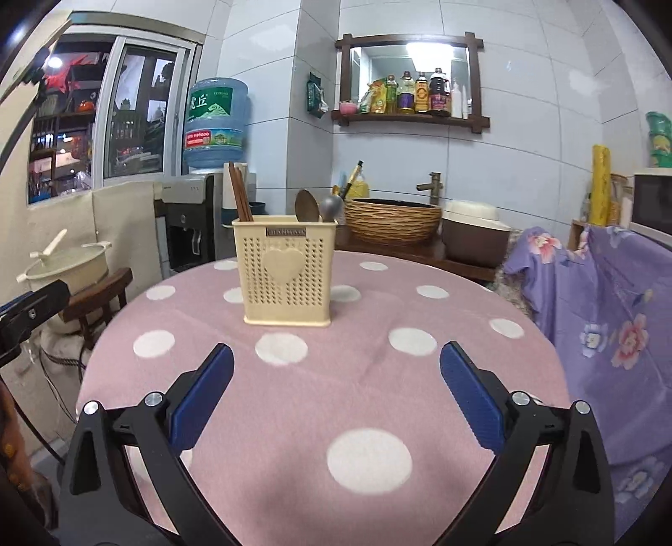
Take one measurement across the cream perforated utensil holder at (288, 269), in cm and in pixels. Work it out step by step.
Real size ~ 13.1 cm
Edge pixels: (238, 269), (331, 271)
Apparent size = sqrt((331 - 238)**2 + (271 - 269)**2) = 93 px
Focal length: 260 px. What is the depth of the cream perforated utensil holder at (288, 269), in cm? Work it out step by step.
Distance from the camera = focal length * real size / apparent size = 260 * 13.1 / 93 = 36.6 cm
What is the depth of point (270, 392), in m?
0.247
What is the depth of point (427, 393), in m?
0.251
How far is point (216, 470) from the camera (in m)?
0.147
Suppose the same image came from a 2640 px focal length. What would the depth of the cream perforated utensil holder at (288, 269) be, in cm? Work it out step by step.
Distance from the camera = focal length * real size / apparent size = 2640 * 13.1 / 93 = 371.9 cm
